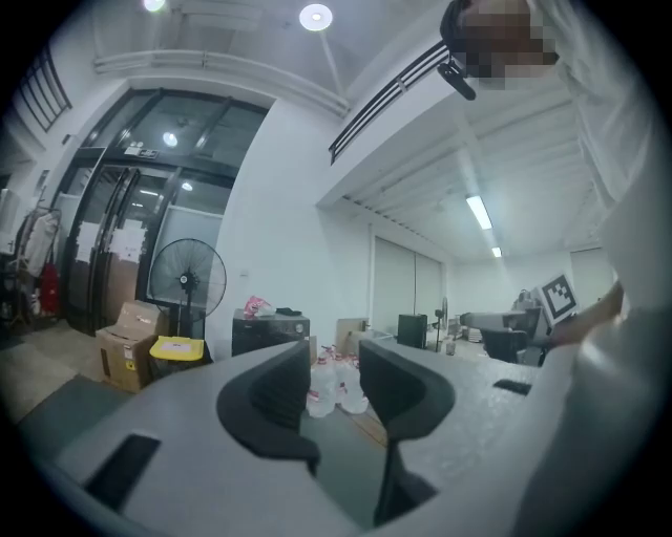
Operator: Measure point (353, 124) to point (191, 256), straight line. Give it in m.
Robot: 2.83 m
Operator: Say the depth of the dark cabinet located at (272, 334). Give it in m.
Robot: 1.07 m
Operator: Estimate the distance from the camera to point (309, 180). Give it in m.
Robot: 2.30 m
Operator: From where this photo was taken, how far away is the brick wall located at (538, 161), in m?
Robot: not in this picture
